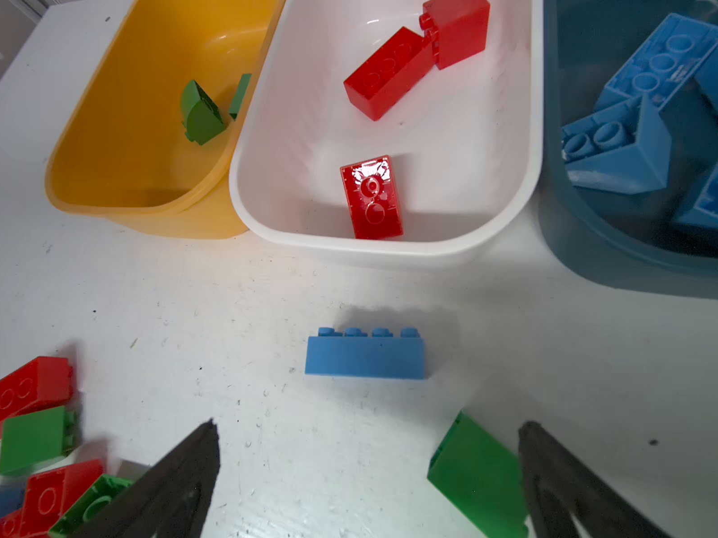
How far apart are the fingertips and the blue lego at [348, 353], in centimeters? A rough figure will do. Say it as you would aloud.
seven centimetres

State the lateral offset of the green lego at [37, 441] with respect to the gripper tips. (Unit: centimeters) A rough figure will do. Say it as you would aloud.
left by twenty-two centimetres

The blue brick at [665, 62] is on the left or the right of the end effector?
right

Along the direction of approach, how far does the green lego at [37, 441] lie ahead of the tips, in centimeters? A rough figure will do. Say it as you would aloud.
seven centimetres

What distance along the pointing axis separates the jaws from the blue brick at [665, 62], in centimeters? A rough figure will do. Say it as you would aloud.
fifteen centimetres

